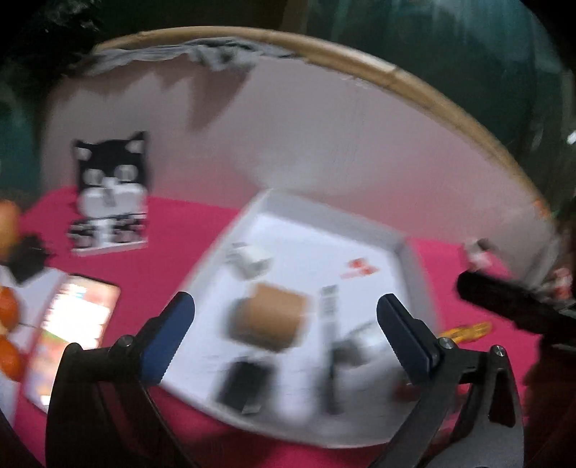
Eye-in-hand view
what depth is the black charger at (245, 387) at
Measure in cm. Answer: 14.3
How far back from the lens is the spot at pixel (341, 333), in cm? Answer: 20.6
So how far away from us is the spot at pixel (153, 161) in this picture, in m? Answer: 0.291
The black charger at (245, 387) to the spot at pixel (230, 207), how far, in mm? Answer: 273
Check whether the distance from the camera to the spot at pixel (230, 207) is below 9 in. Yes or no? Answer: No
